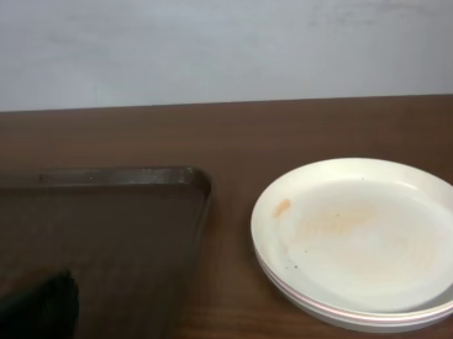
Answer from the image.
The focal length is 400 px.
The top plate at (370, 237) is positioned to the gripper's right.
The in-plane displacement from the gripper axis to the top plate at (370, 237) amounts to 0.086 metres to the right and 0.140 metres down.
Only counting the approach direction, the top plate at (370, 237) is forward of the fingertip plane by 0.202 metres.
